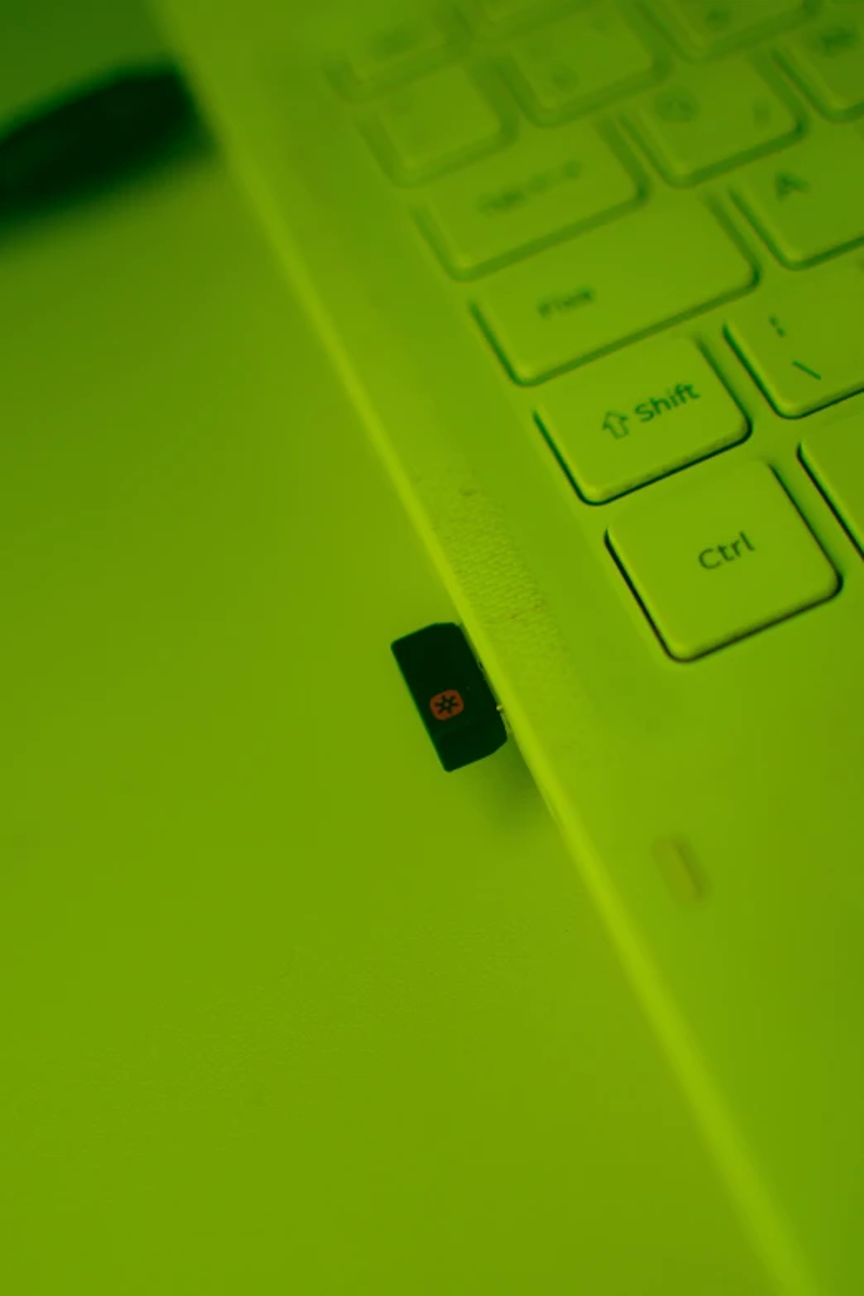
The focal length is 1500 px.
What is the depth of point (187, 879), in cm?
15.9
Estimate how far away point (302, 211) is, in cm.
16.5
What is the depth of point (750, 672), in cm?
13.3
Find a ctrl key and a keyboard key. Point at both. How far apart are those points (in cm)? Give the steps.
Ctrl key: pixel (720, 560), depth ≈ 13.6 cm
Keyboard key: pixel (611, 288), depth ≈ 15.2 cm
Difference in the image plane ≈ 3.0 cm
Depth difference = 15.2 − 13.6 = 1.6 cm
Straight-line distance = √(difference in the image plane² + depth difference²) = √(3.0² + 1.6²) = 3.4 cm
